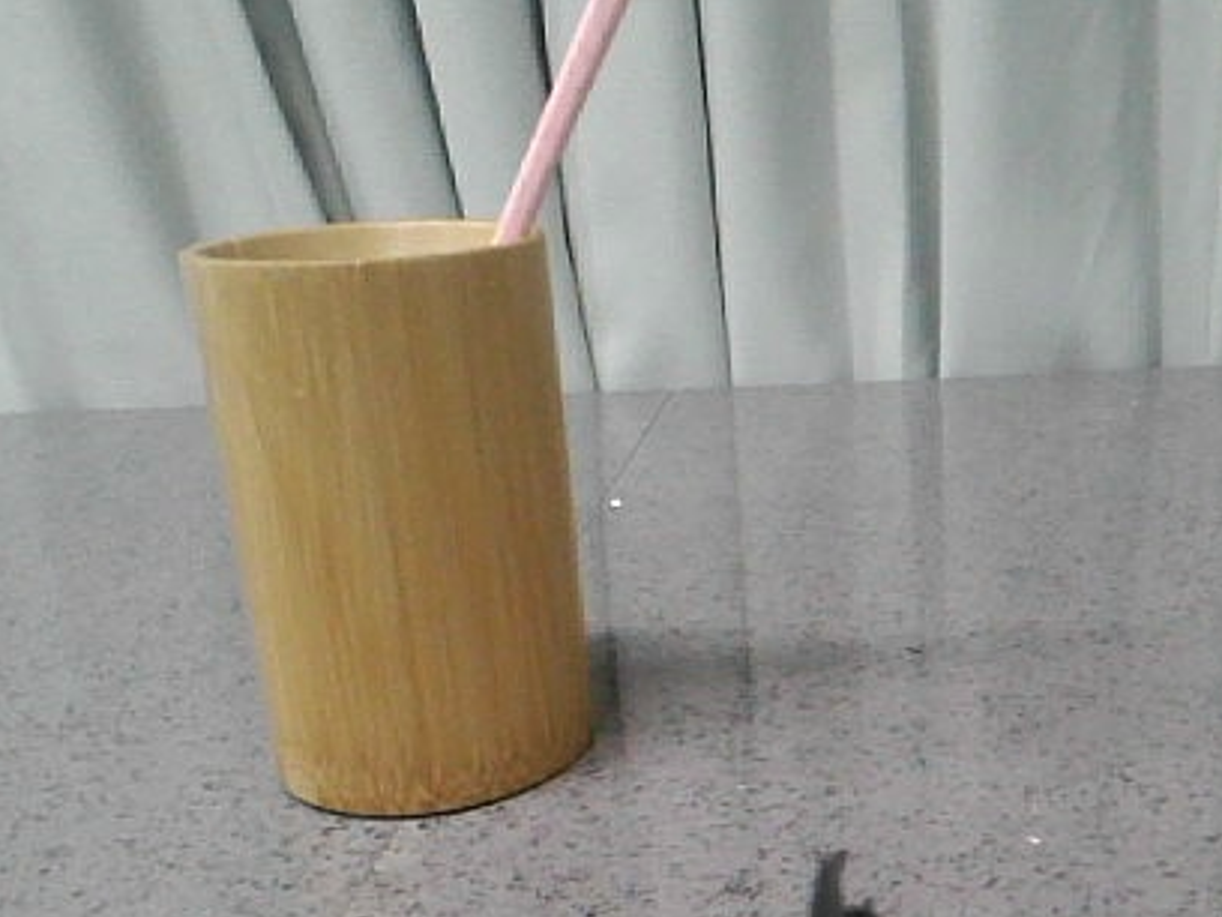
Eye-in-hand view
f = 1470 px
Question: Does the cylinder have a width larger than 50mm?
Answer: Yes.

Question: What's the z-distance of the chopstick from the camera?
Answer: About 329mm.

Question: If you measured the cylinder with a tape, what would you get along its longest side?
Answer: About 149mm.

